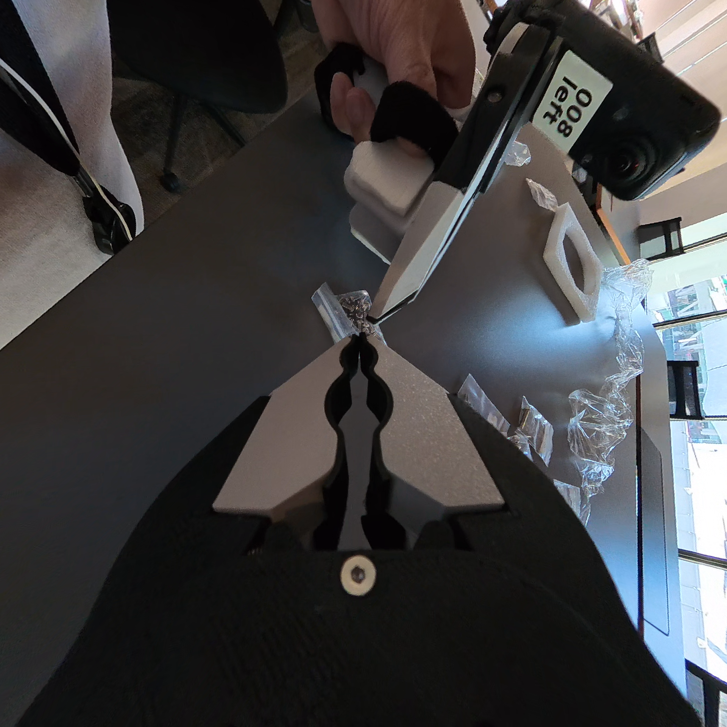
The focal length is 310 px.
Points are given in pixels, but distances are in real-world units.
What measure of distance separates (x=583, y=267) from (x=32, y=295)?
56.4cm

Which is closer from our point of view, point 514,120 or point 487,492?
point 487,492

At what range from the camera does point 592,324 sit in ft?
1.39

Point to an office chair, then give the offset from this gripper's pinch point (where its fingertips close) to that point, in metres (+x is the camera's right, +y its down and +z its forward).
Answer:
(197,59), offset (-0.480, -0.868, 0.730)

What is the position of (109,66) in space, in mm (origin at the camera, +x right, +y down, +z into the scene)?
(-127, -149, 153)

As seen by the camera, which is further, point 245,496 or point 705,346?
point 705,346

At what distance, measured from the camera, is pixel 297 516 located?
6.7 centimetres

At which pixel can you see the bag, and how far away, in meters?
[338, 311], 0.177 meters

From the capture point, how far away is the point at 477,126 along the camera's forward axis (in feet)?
0.41

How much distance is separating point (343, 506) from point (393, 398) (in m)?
0.10

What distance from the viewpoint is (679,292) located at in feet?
12.04

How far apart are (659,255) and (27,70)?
357.2 centimetres

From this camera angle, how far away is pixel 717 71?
464.4cm

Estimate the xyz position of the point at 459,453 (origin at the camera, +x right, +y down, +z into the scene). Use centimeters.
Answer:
(2.4, 2.2, 7.7)

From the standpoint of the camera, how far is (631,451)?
43.1 centimetres

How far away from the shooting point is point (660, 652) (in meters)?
0.37

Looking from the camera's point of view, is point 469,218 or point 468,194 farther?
point 469,218

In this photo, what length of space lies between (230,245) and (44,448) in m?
0.11

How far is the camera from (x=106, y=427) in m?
0.11
